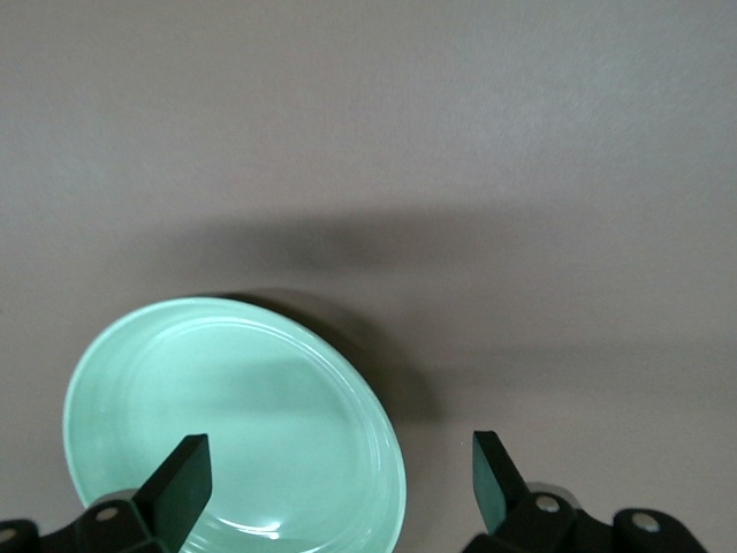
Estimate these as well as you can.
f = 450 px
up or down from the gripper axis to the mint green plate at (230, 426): down
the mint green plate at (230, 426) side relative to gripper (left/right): left
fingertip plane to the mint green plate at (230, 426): 91 millimeters
